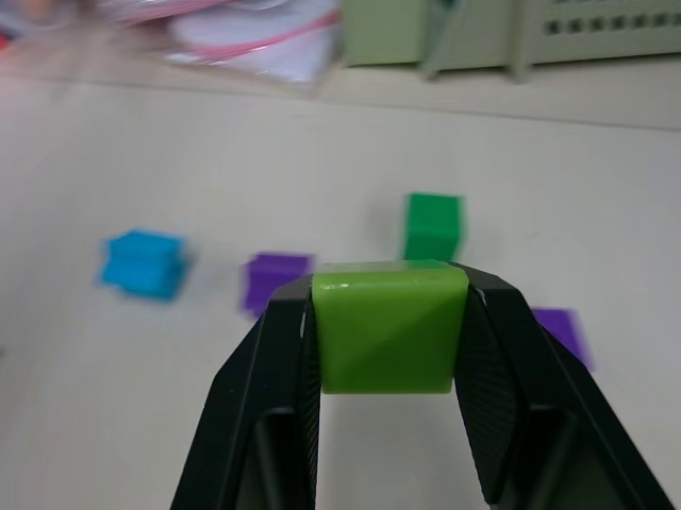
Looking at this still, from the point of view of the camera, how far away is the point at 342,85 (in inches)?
13.74

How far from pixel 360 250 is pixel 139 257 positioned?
11.1cm

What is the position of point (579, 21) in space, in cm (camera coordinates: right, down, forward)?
(19.0, -18.2, 32.9)

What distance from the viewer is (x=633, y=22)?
340 mm

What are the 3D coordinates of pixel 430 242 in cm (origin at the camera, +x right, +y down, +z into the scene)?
(4.4, -0.4, 20.5)

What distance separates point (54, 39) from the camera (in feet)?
1.322

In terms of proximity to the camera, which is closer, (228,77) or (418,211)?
(418,211)

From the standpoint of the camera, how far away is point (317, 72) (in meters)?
0.361

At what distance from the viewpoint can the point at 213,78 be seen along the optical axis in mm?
359

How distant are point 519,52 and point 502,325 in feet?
1.158

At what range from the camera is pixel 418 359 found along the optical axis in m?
0.085

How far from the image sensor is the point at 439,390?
3.51 inches

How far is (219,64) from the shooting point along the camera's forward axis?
375 mm

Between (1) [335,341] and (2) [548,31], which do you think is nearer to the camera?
(1) [335,341]

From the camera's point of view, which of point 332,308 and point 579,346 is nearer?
point 332,308

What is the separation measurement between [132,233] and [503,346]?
0.189 metres

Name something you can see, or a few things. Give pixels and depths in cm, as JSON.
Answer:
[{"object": "lime block", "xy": [388, 328], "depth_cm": 8.1}]

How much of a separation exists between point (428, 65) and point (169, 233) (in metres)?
0.260
